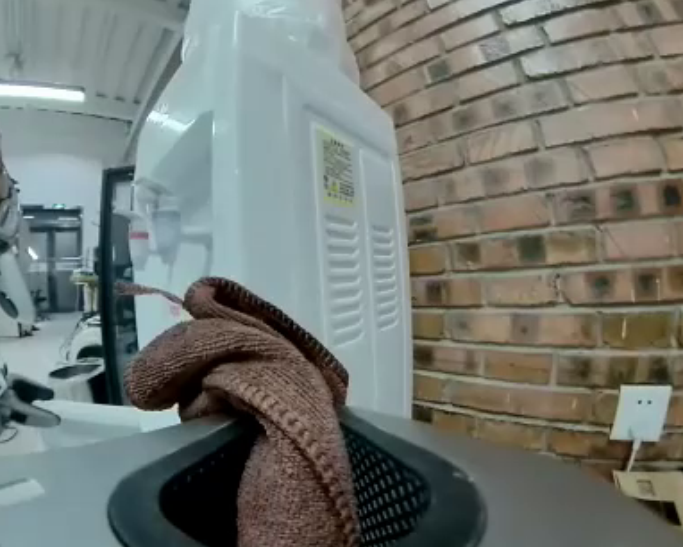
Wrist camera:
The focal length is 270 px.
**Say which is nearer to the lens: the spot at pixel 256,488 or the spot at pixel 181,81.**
the spot at pixel 256,488

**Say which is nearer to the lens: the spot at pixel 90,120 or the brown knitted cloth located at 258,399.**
the brown knitted cloth located at 258,399

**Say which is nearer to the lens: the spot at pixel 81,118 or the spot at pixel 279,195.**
the spot at pixel 279,195

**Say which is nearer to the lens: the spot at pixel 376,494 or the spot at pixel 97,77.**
the spot at pixel 376,494

